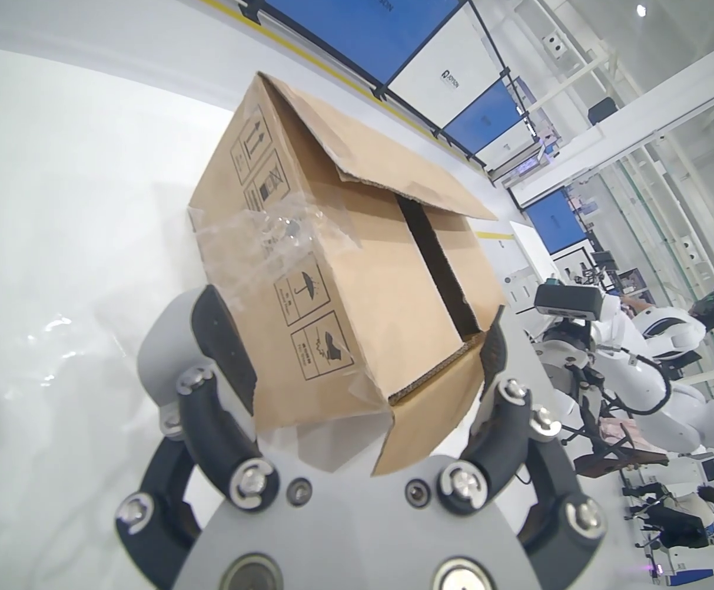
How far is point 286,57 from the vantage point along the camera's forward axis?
185.8 centimetres

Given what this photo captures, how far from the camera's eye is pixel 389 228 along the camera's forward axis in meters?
0.214

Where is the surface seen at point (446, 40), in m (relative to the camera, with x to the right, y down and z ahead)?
(0.803, -2.297, 2.415)

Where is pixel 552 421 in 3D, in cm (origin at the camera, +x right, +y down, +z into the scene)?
(5.5, 3.6, 7.7)

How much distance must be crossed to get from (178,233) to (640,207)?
656.9 centimetres

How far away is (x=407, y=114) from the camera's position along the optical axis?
313.7 centimetres

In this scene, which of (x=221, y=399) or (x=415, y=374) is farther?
(x=415, y=374)

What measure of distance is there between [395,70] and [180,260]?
10.170 feet

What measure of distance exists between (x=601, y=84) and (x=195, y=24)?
5399mm

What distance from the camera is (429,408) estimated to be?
0.574ft

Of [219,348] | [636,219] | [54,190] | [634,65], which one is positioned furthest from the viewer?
[636,219]

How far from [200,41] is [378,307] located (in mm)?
1952

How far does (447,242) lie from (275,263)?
19.9 cm

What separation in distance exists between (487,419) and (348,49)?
296.3cm

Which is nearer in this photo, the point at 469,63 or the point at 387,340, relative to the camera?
the point at 387,340

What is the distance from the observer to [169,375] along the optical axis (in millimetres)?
77

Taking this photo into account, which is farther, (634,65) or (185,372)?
(634,65)

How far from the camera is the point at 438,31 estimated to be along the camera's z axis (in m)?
2.315

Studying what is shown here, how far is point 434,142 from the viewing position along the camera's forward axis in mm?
3482

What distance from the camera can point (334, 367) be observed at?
16.4cm

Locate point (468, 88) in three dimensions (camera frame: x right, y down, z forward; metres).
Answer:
(1.220, -2.274, 2.998)

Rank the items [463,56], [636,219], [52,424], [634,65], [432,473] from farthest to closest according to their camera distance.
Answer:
[636,219] > [634,65] > [463,56] > [52,424] > [432,473]

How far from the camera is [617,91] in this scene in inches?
145.86
